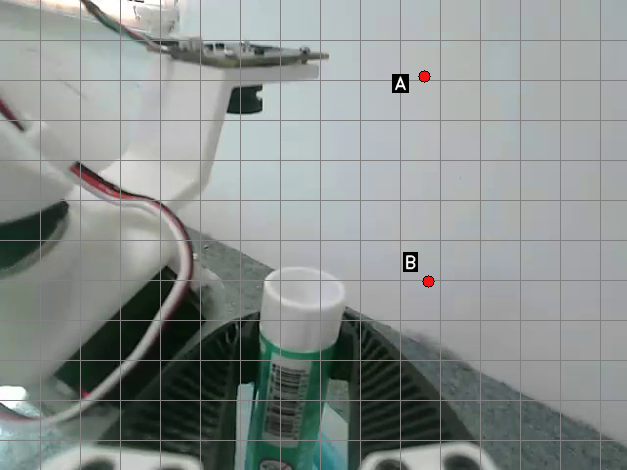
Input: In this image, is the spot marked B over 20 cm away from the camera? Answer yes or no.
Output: yes
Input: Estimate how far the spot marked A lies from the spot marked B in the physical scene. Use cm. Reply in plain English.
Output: About 19.5 cm.
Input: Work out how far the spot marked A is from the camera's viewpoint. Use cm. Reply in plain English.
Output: The camera is 38.4 cm from the spot marked A.
